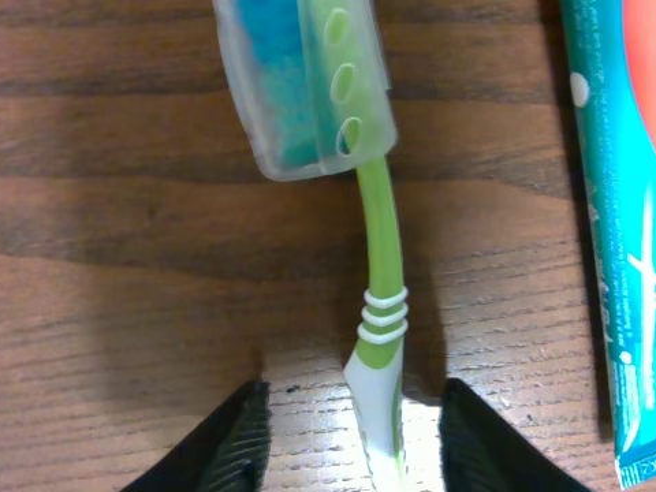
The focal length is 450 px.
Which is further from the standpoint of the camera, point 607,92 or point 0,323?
point 0,323

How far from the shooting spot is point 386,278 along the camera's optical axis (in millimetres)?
81

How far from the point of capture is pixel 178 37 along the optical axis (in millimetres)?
79

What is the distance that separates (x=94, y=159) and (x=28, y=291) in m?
0.031

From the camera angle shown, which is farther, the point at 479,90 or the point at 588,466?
the point at 588,466

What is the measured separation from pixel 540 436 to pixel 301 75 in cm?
9.5

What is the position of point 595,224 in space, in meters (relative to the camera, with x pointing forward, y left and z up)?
(0.081, -0.050, 0.004)

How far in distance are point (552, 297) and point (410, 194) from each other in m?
0.039

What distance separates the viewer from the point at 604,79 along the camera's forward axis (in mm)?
68

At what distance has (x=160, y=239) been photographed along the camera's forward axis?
0.088m

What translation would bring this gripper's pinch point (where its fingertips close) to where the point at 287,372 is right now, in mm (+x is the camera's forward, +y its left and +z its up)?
(1, 11, 7)

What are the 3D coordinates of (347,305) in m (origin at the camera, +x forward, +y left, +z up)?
(0.092, -0.004, -0.012)

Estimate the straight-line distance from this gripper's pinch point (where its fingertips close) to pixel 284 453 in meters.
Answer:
0.019

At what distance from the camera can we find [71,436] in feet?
0.324

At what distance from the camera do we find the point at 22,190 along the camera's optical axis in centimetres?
8.5

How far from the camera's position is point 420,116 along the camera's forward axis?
83 millimetres

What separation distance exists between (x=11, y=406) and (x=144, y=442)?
0.029 metres

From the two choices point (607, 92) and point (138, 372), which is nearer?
point (607, 92)

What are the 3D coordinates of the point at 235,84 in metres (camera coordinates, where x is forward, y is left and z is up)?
(0.078, 0.016, 0.028)

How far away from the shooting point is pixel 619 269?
79 mm

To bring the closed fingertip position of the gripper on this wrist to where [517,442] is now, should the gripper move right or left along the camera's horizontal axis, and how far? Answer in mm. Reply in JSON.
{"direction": "right", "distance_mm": 26}

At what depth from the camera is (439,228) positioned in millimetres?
89

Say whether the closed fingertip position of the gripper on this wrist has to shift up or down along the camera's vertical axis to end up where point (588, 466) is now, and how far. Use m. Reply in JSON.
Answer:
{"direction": "down", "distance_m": 0.020}

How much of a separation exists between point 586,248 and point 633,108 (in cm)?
3.2
